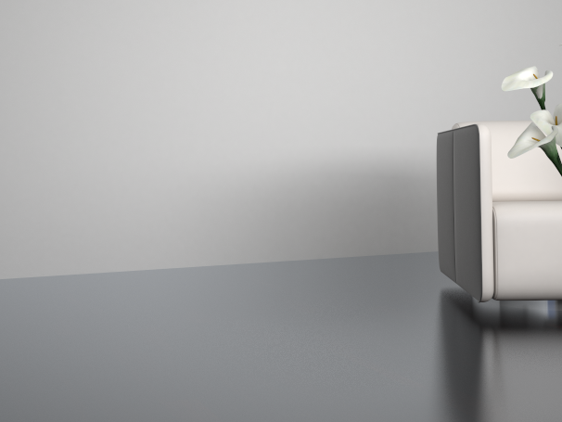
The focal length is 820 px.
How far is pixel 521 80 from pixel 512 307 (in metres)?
1.50

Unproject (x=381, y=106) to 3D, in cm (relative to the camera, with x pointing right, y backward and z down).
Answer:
(59, -471, -61)

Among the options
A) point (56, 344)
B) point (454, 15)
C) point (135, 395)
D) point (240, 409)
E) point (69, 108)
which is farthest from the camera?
point (454, 15)

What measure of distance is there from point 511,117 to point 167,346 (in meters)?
3.33

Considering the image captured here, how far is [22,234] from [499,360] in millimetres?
2564

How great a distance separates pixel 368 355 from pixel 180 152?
2.24 meters

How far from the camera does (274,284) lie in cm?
365

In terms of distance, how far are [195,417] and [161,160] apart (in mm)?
2602

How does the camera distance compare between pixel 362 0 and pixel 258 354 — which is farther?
pixel 362 0

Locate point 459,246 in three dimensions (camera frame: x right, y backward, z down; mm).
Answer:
(676, -3098, 132)

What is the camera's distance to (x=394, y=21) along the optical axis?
15.5 ft

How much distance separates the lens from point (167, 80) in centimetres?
421

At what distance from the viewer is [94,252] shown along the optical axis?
412cm

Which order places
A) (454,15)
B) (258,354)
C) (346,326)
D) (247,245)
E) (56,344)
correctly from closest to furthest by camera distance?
(258,354)
(56,344)
(346,326)
(247,245)
(454,15)

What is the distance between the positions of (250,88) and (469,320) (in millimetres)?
2091

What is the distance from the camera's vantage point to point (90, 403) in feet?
6.13

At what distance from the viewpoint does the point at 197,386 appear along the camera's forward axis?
1999mm

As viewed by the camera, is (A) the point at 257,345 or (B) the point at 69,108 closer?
(A) the point at 257,345

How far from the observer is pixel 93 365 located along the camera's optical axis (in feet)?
7.28

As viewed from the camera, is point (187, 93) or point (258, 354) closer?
point (258, 354)

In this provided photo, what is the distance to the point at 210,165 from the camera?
4.33 meters

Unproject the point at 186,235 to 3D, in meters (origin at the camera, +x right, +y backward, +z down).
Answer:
(-0.49, -4.29, 0.12)

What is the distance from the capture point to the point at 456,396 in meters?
1.87
